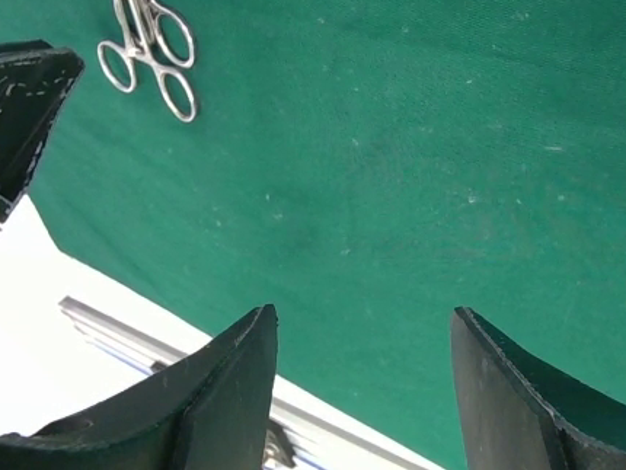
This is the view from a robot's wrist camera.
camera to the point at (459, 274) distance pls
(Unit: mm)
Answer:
Approximately 250 millimeters.
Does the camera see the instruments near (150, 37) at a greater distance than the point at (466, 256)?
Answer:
yep
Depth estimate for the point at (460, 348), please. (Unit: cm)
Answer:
Maybe 13.2 centimeters.
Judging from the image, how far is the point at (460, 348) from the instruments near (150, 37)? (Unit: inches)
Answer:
Straight line: 8.7 inches.
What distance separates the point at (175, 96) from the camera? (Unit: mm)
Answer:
302 millimeters, roughly.
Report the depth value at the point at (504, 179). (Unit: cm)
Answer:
Its depth is about 20.3 centimeters.
